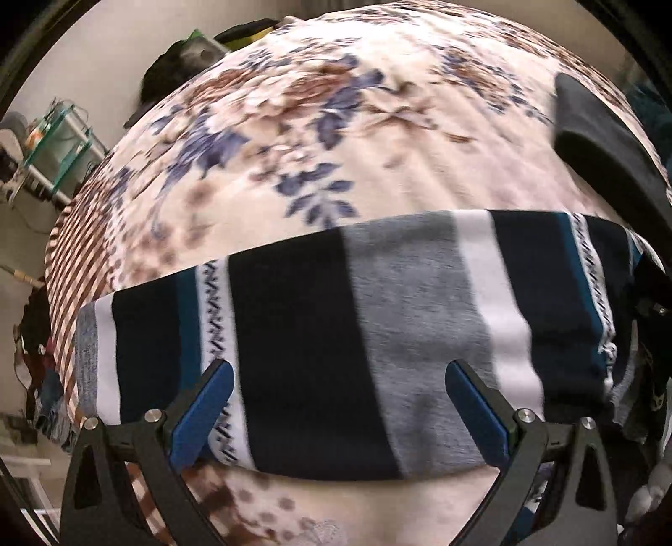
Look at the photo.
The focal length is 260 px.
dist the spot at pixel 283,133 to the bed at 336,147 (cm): 5.6
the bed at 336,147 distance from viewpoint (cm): 18.1
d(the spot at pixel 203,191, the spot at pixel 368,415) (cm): 20.4
